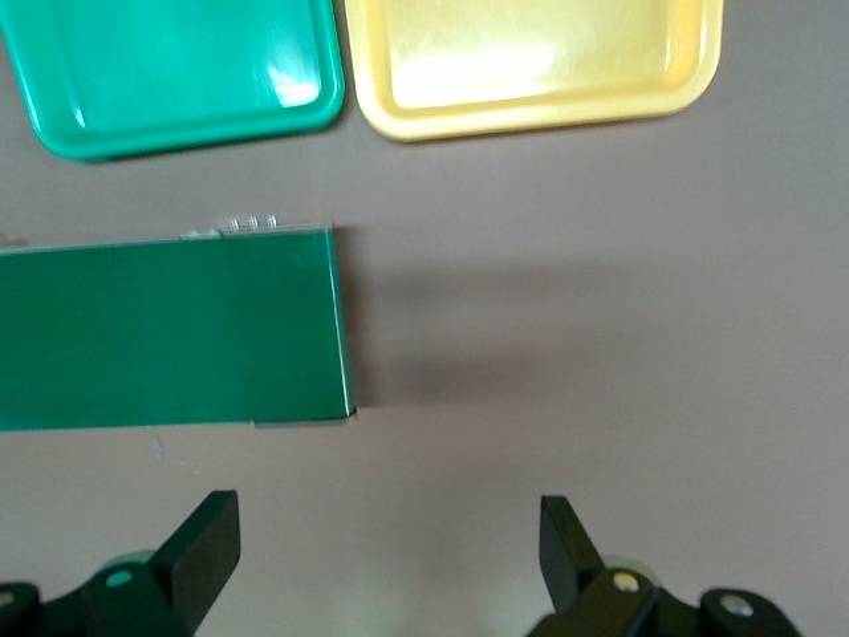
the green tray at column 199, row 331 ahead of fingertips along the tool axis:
9.4 inches
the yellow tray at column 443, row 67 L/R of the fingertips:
right
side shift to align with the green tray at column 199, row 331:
6.4 inches to the left
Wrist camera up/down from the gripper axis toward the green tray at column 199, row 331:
up
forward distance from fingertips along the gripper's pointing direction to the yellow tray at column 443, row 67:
10.4 inches
